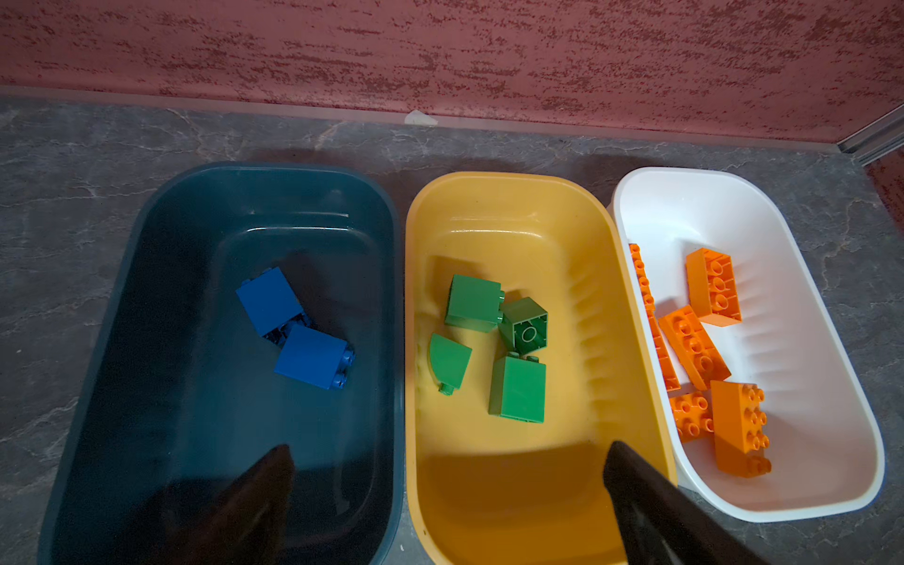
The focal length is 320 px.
Q: Splitting the image with a vertical line between the orange plastic brick at pixel x=711, y=271 and the small green plastic brick at pixel x=519, y=375, is the orange plastic brick at pixel x=711, y=271 in the right or left part?
Options: right | left
A: right
Q: If someone looked at this image through the back of the sheet, on which side of the orange plastic brick at pixel x=711, y=271 would they see the small green plastic brick at pixel x=519, y=375, left or right?
Options: left | right
A: right
